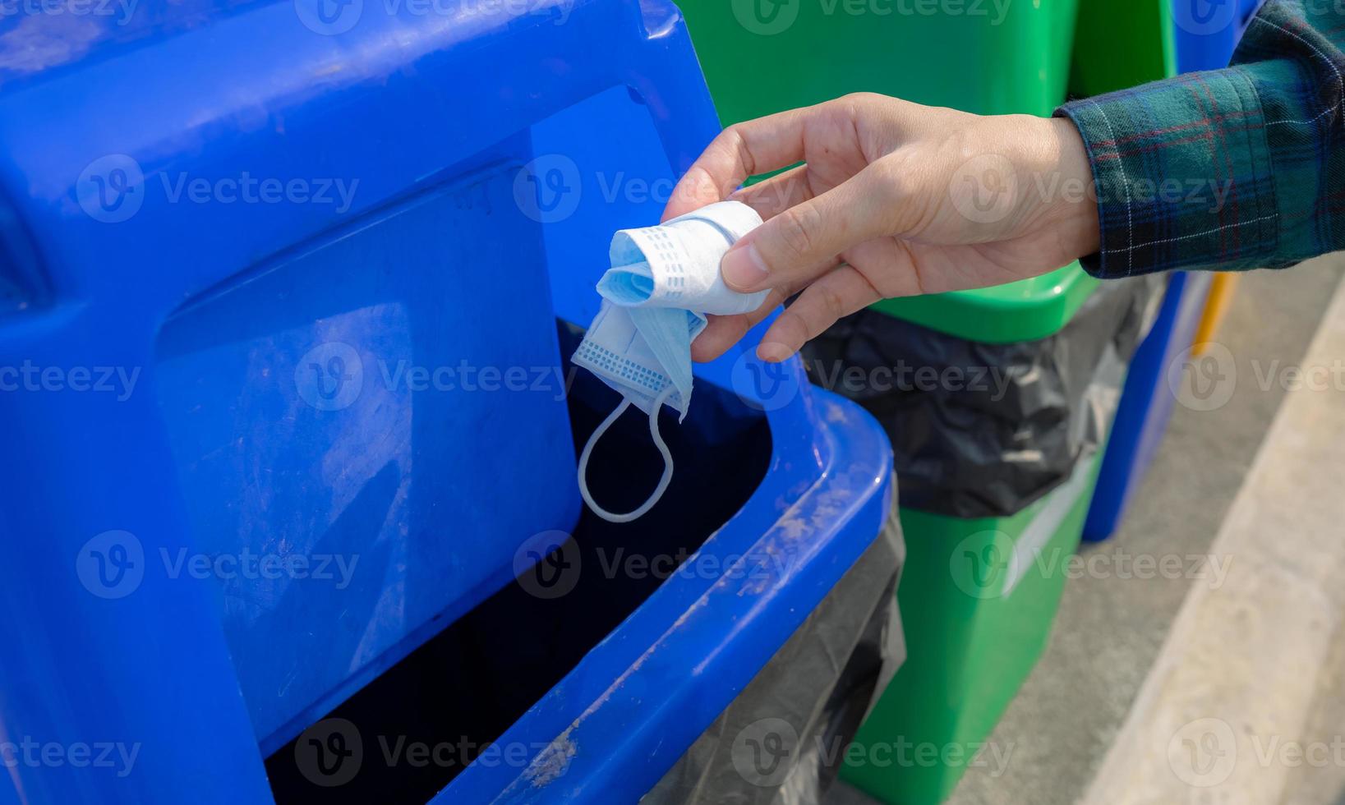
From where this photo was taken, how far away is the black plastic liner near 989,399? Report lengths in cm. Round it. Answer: approx. 96 centimetres
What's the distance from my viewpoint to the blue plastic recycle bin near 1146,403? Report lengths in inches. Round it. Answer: approx. 52 inches
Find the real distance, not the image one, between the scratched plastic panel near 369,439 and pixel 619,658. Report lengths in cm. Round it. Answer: approx. 14 centimetres
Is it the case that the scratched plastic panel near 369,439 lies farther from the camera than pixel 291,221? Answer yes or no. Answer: yes
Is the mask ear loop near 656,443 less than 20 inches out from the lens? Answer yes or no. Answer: no
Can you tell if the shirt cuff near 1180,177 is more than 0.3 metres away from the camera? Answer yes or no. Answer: yes
